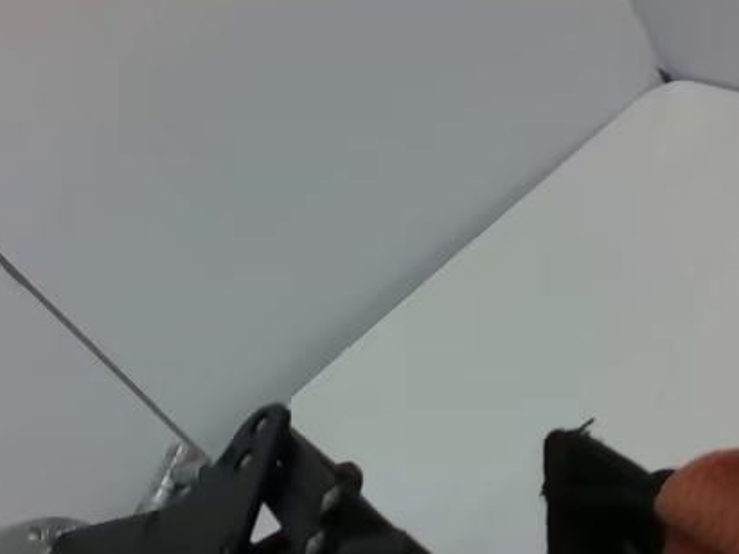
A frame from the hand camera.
Determine whether the point at 525,31 is located at a distance greater than 400 millimetres from the camera.
=> Yep
How much distance separates the camera from the point at 498,67 (mm)?
=> 729 millimetres
From this vantage point, how far off is the point at 299,259 (mm)?
=> 721 millimetres
What's the depth to the point at 142,270 (mm)?
=> 685 millimetres
What is the depth value of the point at 114,328 (mm)?
=> 691 millimetres
Taking 1000 millimetres as the threshold, is the point at 414,92 beyond it from the camera?
=> Nope
quick q: the point at 31,416 under 300 millimetres from the cam?
=> Nope
